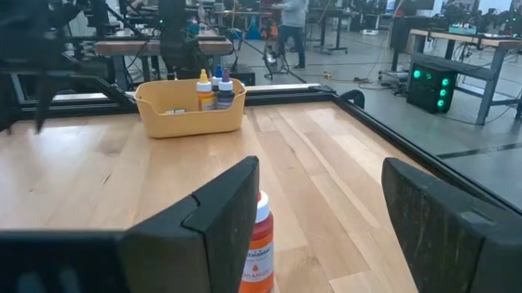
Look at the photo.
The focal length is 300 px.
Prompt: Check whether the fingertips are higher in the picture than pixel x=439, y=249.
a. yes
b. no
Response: a

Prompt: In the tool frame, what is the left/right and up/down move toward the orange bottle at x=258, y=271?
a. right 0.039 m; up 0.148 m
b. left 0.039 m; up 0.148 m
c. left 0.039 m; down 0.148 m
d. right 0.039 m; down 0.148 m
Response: c

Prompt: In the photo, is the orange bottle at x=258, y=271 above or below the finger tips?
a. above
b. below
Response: b

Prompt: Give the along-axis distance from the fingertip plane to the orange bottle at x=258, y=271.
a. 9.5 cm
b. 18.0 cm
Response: a

